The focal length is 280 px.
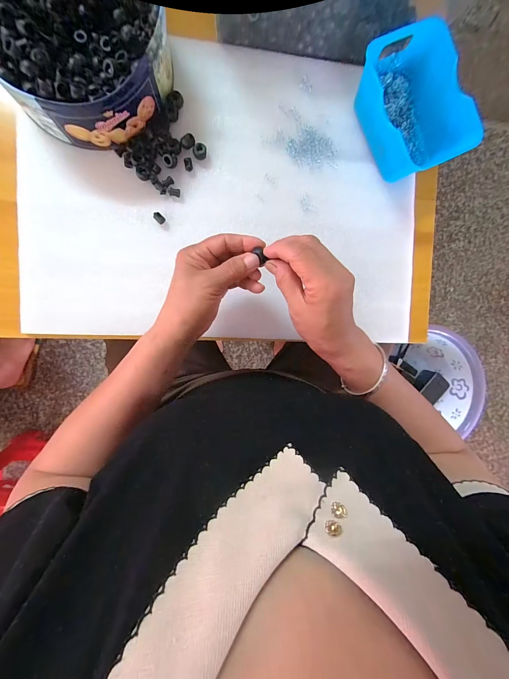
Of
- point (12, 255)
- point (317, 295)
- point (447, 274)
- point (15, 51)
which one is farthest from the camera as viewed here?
point (447, 274)

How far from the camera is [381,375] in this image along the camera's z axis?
29.5 cm

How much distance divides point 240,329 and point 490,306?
102.6 centimetres

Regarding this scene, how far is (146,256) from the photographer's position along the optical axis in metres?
0.357

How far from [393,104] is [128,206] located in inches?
14.55

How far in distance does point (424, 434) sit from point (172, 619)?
0.951 feet

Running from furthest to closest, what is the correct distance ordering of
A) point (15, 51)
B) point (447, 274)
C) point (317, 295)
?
point (447, 274), point (15, 51), point (317, 295)

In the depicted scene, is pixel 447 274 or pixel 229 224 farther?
pixel 447 274

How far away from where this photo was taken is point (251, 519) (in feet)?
0.540

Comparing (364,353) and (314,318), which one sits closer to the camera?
(314,318)

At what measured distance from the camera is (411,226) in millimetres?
389

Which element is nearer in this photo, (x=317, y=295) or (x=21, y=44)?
(x=317, y=295)

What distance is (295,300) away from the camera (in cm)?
26.1

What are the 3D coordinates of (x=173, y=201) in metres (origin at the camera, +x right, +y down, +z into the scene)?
(-0.105, -0.177, 0.355)

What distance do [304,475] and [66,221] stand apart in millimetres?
383

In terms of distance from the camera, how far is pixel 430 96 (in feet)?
1.139

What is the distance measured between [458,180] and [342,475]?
1153 mm

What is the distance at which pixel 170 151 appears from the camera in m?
0.338

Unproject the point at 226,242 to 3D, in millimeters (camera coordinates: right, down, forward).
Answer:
(-28, -97, 278)

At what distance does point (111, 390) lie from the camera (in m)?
0.289

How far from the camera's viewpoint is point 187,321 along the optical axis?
27.0 centimetres

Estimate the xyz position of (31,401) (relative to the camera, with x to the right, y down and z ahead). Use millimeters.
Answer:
(-661, 184, 819)
